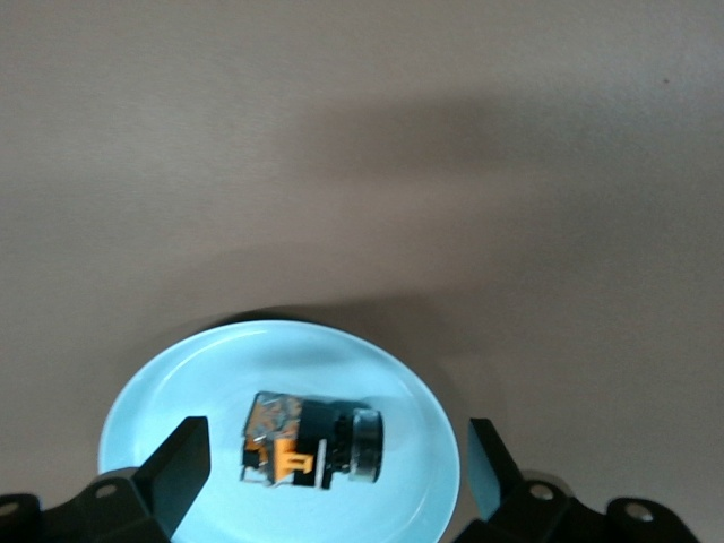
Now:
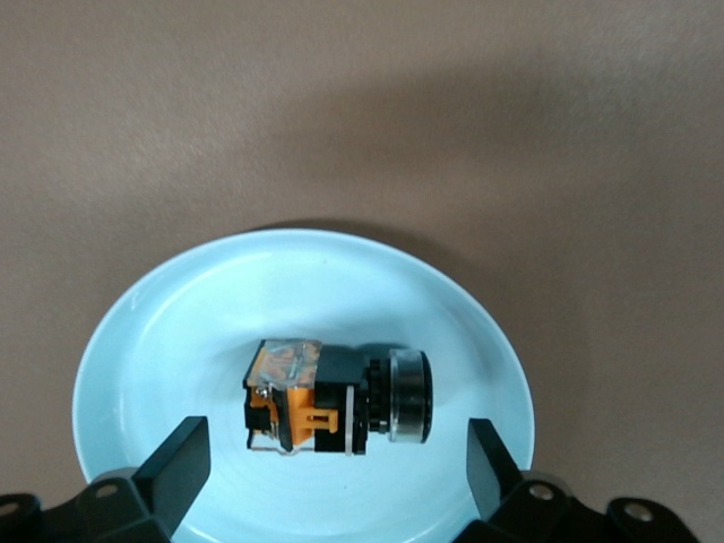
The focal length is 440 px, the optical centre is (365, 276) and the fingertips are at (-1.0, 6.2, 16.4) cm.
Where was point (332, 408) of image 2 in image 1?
[308, 454]
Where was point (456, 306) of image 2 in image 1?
[406, 378]
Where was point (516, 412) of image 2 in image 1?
[446, 465]
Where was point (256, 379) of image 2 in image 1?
[252, 429]
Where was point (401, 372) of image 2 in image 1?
[361, 428]
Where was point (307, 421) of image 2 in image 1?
[288, 462]
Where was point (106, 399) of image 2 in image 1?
[128, 440]
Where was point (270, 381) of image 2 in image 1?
[263, 432]
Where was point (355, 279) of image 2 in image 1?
[330, 354]
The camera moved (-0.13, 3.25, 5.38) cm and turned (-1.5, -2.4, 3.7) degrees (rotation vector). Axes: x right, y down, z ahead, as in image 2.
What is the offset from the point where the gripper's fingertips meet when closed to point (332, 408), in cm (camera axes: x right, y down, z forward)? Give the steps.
Same point in image 1: (308, 454)
Lens distortion: small
Without the rotation = (308, 454) rotated by (1.5, 2.4, -3.7) degrees = (338, 443)
Parallax in y = 443 - 408 = 35 px
Pixels from centre = 443 - 276 = 167 px
Depth = (focal length * move down - pixels from centre * move ahead) / parallax = (440 * 3.25 - 167 * 5.38) / 35 = (1430 - 898.46) / 35 = 531.54 / 35 = 15.2 cm
Right of the camera = (x - centre x) * depth / focal length = (332 - 365) * 15.2 / 440 = -1.1 cm
Down from the camera = (y - centre y) * depth / focal length = (408 - 276) * 15.2 / 440 = 4.6 cm
From the fingertips = (right, down, depth) - fingertips = (-1.1, 4.6, 15.2) - (-1.0, 6.2, 16.4) = (-0.1, -1.6, -1.2) cm
Is that point where the fingertips would close? maybe
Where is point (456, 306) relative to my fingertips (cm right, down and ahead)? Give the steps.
Same point in image 1: (406, 378)
Lens distortion: small
Without the rotation = (406, 378) rotated by (1.5, 2.4, -3.7) degrees = (431, 363)
Parallax in y = 363 - 306 = 57 px
Pixels from centre = 363 - 276 = 87 px
Depth = (focal length * move down - pixels from centre * move ahead) / parallax = (440 * 3.25 - 87 * 5.38) / 57 = (1430 - 468.06) / 57 = 961.94 / 57 = 16.9 cm
Right of the camera = (x - centre x) * depth / focal length = (456 - 365) * 16.9 / 440 = 3.5 cm
Down from the camera = (y - centre y) * depth / focal length = (306 - 276) * 16.9 / 440 = 1.2 cm
From the fingertips = (right, down, depth) - fingertips = (3.5, 1.2, 16.9) - (-1.0, 6.2, 16.4) = (4.5, -5.0, 0.5) cm
Is that point where the fingertips would close? no
